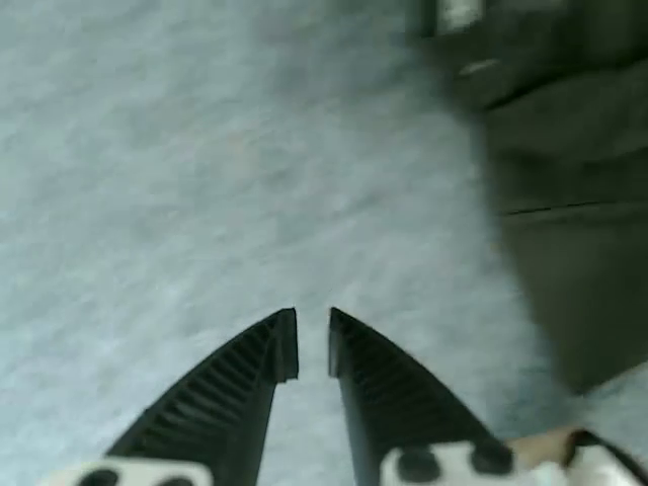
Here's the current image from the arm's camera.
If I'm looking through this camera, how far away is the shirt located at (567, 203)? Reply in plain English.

Close to 204 millimeters.

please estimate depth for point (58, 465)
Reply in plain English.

That's 269 millimeters.

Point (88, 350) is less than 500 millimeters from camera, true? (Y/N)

Y

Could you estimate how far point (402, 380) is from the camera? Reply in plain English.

I'd estimate 101 millimeters.

